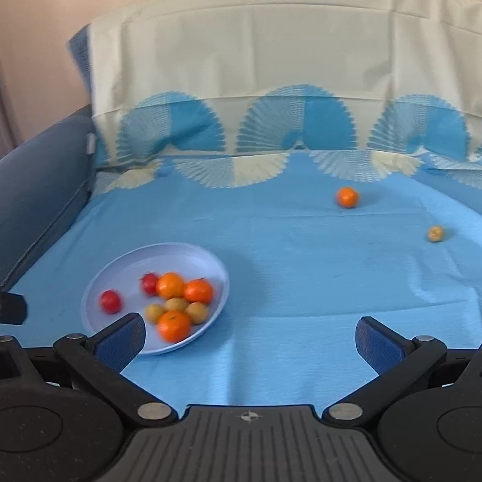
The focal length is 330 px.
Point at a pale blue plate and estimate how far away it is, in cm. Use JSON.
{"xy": [193, 262], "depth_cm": 45.2}
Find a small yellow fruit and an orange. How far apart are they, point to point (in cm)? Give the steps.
Small yellow fruit: at (154, 311), depth ≈ 37.0 cm
Orange: at (173, 327), depth ≈ 34.4 cm
Offset in the image plane ≈ 3.2 cm
Depth offset = 37.0 − 34.4 = 2.6 cm
Total distance = √(offset in the image plane² + depth offset²) = √(3.2² + 2.6²) = 4.1 cm
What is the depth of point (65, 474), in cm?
3.5
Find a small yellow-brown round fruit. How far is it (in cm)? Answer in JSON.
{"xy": [197, 311], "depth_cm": 36.8}
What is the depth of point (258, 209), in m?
0.564
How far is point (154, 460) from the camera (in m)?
0.043
